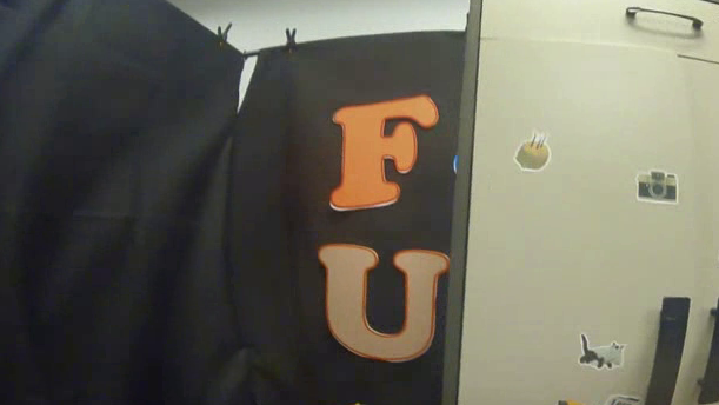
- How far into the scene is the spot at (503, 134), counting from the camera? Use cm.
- 40.2 cm
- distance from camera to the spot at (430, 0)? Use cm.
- 112.4 cm
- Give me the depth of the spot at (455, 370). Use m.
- 0.371 m
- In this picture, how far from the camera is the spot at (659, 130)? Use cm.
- 33.4 cm
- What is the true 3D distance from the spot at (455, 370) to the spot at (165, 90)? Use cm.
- 92.6 cm
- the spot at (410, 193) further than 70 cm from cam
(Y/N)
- Y
